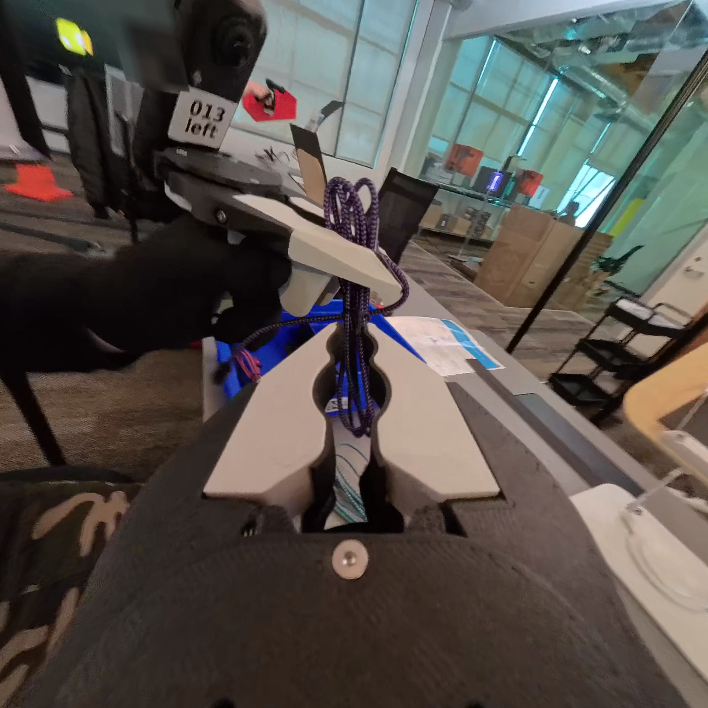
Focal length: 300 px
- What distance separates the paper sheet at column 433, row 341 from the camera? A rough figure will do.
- 0.77 m
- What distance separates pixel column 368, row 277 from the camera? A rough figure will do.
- 0.16 m
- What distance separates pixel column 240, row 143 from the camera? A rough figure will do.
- 4.03 m
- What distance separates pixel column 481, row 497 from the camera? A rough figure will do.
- 0.06 m
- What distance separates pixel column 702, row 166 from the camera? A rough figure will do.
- 3.15 m
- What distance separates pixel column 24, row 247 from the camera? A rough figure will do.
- 1.88 m
